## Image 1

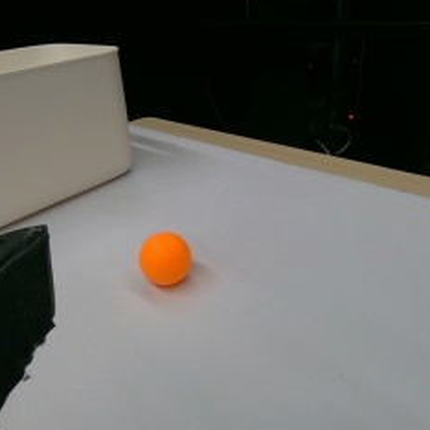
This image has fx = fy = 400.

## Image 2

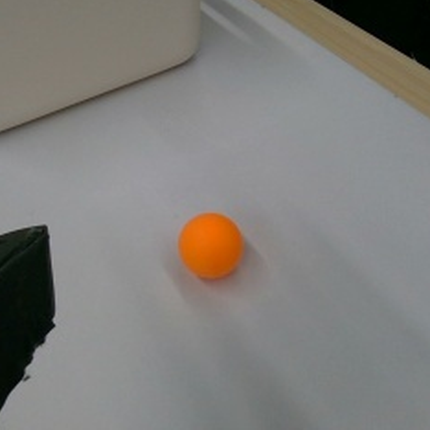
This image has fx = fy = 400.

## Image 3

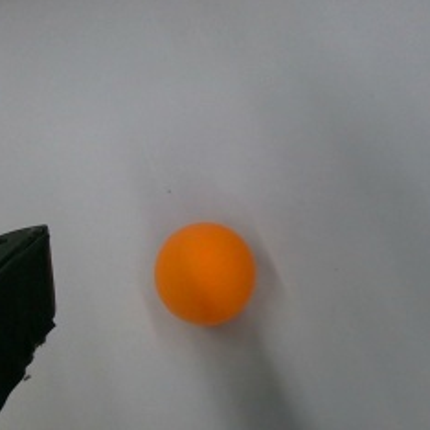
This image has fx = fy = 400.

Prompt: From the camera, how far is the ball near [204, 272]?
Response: 14.2 centimeters

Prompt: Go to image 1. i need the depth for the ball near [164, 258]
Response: 28.8 centimeters

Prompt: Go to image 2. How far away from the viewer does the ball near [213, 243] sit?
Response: 23.0 centimeters

